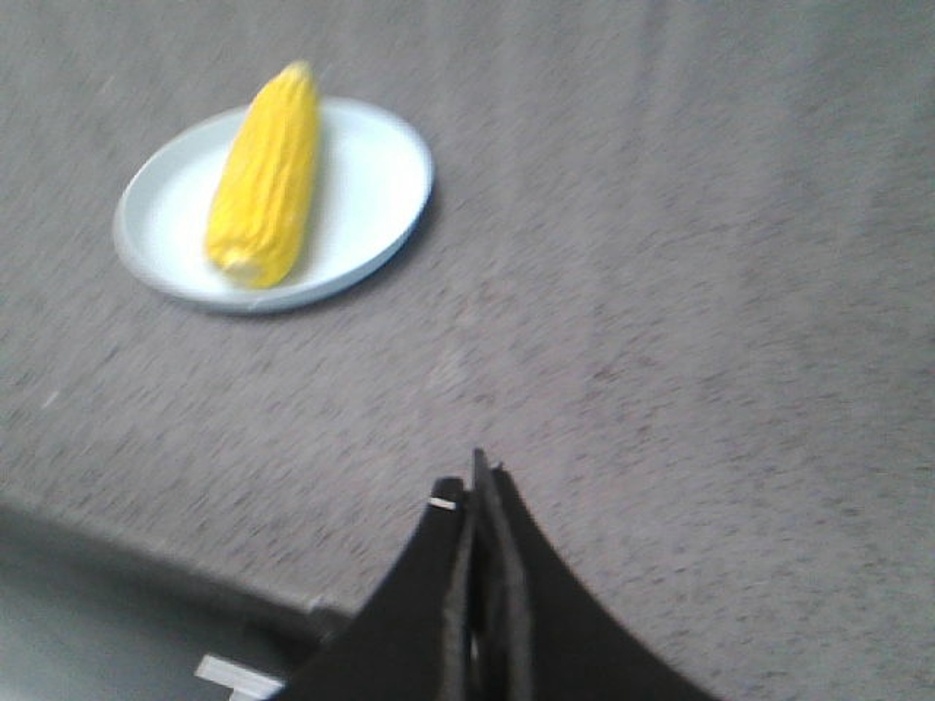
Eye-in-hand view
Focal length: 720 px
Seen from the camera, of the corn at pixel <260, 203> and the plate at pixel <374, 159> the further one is the plate.
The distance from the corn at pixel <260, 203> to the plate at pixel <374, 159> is 11.3 cm.
